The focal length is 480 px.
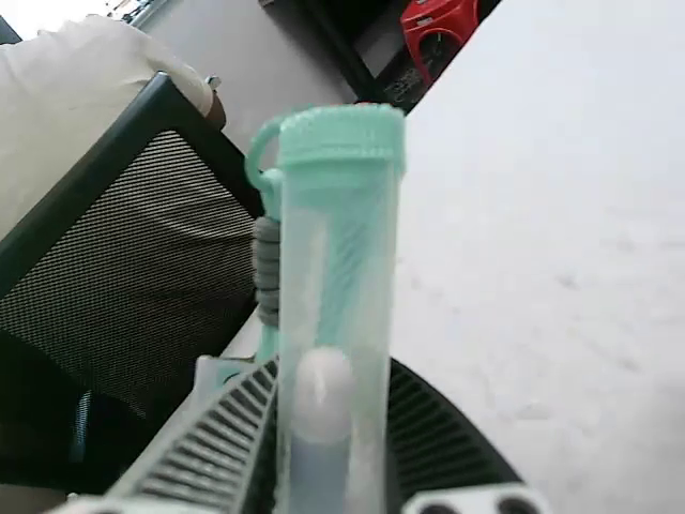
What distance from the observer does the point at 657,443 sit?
0.165 m

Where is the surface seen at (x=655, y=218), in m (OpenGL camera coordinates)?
(0.132, 0.018, -0.205)

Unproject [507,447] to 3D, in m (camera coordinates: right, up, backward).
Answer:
(0.067, -0.075, -0.197)

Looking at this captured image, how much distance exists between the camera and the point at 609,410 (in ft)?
0.590

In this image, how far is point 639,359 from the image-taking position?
0.182m

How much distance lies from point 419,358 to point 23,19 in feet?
6.701

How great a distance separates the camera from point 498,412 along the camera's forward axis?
8.12 inches

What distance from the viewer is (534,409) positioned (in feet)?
0.647

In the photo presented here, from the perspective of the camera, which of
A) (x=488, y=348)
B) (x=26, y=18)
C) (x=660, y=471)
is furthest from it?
(x=26, y=18)

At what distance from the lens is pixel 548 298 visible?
0.218 m

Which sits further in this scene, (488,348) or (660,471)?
(488,348)

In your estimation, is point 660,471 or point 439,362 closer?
point 660,471

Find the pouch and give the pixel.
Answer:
(338, 237)

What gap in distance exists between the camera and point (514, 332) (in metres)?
0.220

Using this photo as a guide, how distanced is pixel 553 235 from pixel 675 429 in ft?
0.325

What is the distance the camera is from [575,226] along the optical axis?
0.228m

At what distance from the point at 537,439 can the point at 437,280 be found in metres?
0.099

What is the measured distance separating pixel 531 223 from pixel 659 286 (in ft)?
0.223
